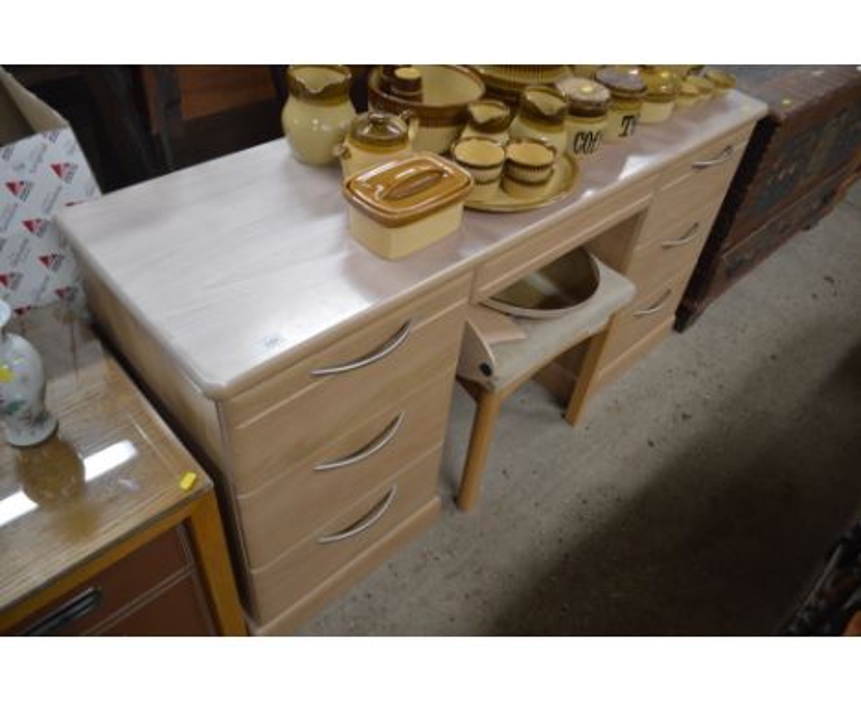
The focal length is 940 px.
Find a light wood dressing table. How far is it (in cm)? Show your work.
Position in the image: (363, 330)
Edge pixels: (159, 402), (760, 115)
Apparent size = √((760 - 159)² + (402 - 115)²) = 666 px
True size ≈ 100.0 cm
Distance = focal length · true size / apparent size = 940 · 100.0 / 666 = 141.1 cm
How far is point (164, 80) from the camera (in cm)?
158.8
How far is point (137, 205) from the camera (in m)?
1.40
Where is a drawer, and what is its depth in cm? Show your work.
Position in the image: (341, 392)
Edge pixels: (234, 457), (464, 310)
Apparent size = √((464 - 234)² + (457 - 310)²) = 273 px
True size ≈ 39.4 cm
Distance = focal length · true size / apparent size = 940 · 39.4 / 273 = 135.7 cm
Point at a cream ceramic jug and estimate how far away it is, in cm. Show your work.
Position in the image: (317, 111)
Edge pixels: (313, 164), (321, 67)
Apparent size = √((321 - 313)² + (164 - 67)²) = 97 px
True size ≈ 15.2 cm
Distance = focal length · true size / apparent size = 940 · 15.2 / 97 = 147.3 cm
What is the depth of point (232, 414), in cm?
121.7
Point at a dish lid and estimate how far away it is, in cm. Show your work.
Position in the image: (407, 188)
Edge pixels: (346, 197), (471, 177)
Apparent size = √((471 - 346)² + (197 - 177)²) = 127 px
True size ≈ 18.2 cm
Distance = focal length · true size / apparent size = 940 · 18.2 / 127 = 134.7 cm
